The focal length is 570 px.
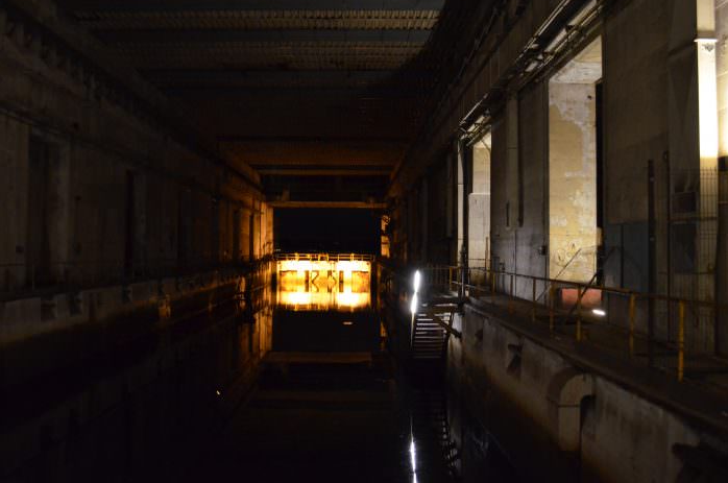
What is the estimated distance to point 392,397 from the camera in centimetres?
1472

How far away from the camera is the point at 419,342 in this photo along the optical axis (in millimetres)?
16550

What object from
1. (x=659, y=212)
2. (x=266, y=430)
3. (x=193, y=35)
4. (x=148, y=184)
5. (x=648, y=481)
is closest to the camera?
(x=648, y=481)

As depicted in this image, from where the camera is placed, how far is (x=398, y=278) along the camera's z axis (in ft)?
86.7

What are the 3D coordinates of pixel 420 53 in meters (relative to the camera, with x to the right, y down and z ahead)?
(1.93, -6.39, 19.42)

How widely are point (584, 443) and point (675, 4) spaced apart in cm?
553

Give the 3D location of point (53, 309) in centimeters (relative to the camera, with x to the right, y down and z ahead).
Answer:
(-744, 163, 1357)

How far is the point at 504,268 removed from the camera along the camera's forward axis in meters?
15.4

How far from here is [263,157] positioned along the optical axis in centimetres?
3983

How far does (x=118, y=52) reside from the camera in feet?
61.9

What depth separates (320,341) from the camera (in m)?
23.2

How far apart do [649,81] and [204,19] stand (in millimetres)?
12657

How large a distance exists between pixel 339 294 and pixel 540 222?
34.3m

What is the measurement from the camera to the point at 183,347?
19690 millimetres

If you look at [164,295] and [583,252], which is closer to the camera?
[583,252]

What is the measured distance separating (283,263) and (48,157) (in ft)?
116

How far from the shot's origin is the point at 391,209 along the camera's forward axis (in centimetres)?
4635

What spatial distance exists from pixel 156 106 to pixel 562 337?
1924cm

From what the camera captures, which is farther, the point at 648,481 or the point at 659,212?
the point at 659,212

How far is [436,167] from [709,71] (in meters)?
18.1

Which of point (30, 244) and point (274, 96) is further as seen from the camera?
point (274, 96)

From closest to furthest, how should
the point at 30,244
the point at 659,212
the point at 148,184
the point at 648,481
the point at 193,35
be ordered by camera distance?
the point at 648,481 → the point at 659,212 → the point at 30,244 → the point at 193,35 → the point at 148,184

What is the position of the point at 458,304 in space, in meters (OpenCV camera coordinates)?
(2.28, 1.51, 13.92)
